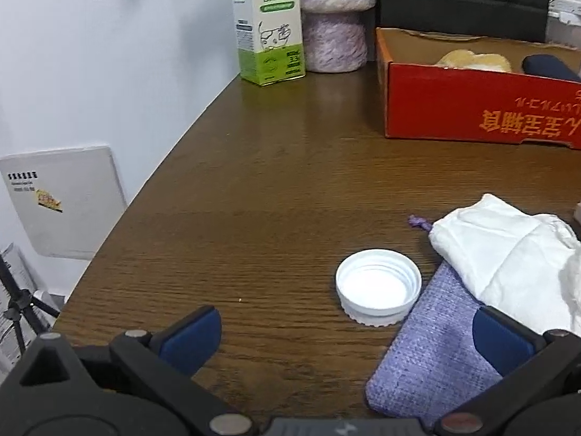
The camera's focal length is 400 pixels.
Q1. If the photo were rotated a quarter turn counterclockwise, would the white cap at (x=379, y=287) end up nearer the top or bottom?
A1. Top

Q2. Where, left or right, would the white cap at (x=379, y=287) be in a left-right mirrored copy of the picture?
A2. Left

